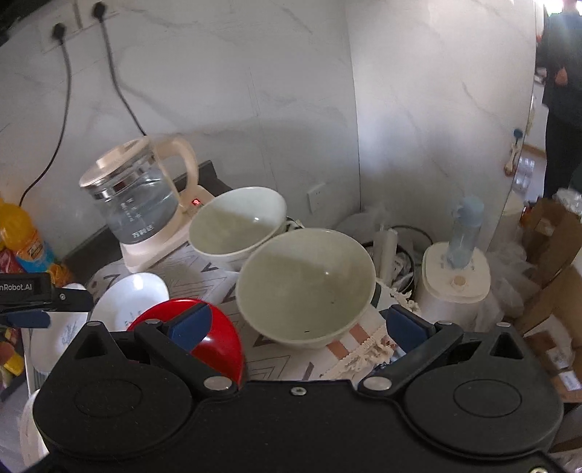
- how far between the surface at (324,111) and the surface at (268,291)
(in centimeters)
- 64.9 centimeters
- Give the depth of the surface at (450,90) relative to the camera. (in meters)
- 0.552 meters
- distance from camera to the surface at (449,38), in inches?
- 17.8 inches
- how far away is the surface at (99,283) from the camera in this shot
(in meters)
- 0.421 meters
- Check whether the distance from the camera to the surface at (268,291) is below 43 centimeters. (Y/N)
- Y
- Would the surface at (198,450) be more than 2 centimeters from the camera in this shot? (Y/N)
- Y
